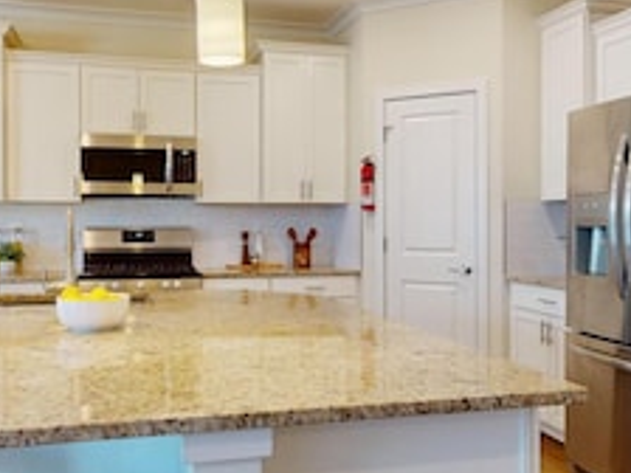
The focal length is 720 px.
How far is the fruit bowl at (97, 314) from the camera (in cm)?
211.3
